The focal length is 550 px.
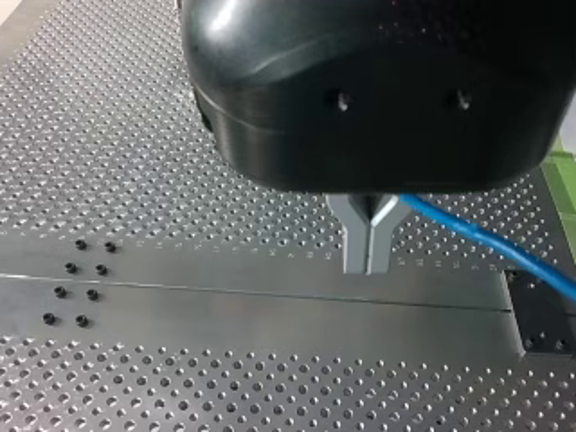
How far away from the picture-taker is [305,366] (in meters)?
0.49

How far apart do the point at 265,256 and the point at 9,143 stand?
1.166 feet

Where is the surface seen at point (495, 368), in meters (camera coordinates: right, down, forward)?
(0.194, 0.142, 0.497)

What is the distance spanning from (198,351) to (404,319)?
0.20m

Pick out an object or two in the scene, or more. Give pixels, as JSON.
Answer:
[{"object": "blue cable", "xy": [551, 278]}]

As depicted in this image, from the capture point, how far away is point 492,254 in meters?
0.59

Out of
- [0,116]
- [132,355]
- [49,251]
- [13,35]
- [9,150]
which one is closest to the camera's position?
[132,355]

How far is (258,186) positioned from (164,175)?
4.35 inches

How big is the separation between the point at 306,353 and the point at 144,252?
20.4cm

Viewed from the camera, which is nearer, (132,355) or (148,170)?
(132,355)

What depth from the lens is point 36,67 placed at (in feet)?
2.65

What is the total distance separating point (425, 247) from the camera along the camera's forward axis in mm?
596

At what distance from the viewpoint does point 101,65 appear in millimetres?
816

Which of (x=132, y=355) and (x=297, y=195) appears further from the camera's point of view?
(x=297, y=195)

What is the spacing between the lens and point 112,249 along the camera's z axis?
0.58m

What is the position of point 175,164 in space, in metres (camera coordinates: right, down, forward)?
(-0.136, -0.062, 0.677)

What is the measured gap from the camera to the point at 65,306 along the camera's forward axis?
533 millimetres

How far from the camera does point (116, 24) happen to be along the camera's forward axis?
2.947 feet
